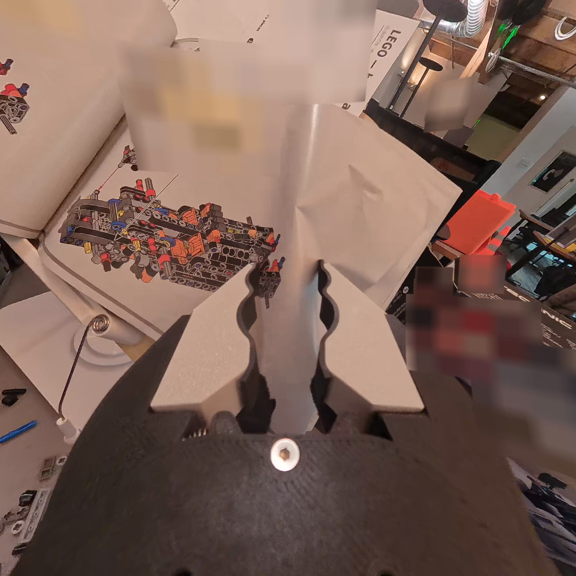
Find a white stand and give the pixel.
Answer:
[103, 339]

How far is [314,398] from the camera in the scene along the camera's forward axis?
14.0 cm

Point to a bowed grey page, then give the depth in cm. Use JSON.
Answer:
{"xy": [299, 193], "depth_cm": 14.7}

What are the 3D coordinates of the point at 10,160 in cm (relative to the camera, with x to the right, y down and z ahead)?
(-17.3, -7.9, 15.0)

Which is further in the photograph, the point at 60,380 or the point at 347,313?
the point at 60,380

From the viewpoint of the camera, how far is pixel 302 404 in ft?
0.460

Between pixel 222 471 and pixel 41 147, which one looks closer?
pixel 222 471

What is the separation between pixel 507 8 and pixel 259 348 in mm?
6029

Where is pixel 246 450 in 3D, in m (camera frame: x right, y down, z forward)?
(-0.009, 0.034, 0.050)

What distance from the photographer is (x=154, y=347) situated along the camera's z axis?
0.078 metres

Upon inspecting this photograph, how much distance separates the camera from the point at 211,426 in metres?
0.065

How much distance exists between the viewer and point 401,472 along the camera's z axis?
0.047 metres

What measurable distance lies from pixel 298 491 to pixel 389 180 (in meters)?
0.161

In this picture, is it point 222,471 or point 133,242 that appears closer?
point 222,471

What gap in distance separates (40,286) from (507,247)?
5382 millimetres

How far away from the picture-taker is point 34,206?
15.7cm

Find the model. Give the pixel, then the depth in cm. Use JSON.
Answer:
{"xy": [162, 237], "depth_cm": 15.4}

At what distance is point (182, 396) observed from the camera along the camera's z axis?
6.4 centimetres

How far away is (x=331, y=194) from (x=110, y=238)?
0.143 m

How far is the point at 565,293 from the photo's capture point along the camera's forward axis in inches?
96.88
